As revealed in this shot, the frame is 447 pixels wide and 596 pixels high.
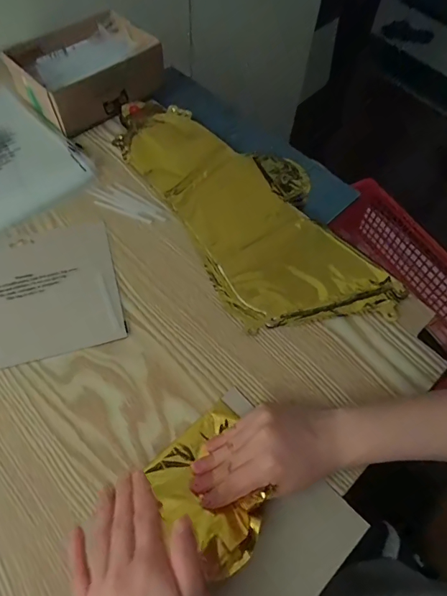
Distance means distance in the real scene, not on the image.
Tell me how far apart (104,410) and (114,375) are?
0.035m

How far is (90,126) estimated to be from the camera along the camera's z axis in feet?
1.884

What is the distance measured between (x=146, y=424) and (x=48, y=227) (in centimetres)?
27.0

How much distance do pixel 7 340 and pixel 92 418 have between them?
126mm

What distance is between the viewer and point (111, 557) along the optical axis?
27.8 cm

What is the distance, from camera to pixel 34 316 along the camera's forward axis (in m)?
0.431

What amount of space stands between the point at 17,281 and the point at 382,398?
405 millimetres

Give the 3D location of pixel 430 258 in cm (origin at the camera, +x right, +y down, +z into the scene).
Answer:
(45.0, -8.5, 88.8)

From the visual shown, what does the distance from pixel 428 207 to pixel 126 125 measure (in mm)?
617

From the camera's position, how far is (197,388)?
0.399 metres

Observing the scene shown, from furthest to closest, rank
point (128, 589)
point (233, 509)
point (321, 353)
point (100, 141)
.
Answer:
point (100, 141) > point (321, 353) > point (233, 509) > point (128, 589)

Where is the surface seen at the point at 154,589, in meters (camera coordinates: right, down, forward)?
(-0.043, 0.184, 0.257)

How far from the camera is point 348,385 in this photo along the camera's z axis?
40.9 cm

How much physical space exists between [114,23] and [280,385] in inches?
23.32

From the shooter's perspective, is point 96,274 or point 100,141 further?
point 100,141

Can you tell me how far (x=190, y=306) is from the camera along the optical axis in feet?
1.469

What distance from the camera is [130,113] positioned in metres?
0.592

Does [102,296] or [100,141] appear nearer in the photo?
[102,296]

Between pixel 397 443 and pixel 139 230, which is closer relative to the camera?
pixel 397 443

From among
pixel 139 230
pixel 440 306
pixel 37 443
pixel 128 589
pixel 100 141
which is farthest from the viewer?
pixel 440 306

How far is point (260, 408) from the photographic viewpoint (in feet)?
1.170

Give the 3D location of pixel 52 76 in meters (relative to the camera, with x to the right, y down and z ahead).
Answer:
(-0.235, -0.306, 0.562)

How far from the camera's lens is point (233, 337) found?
43.0 centimetres
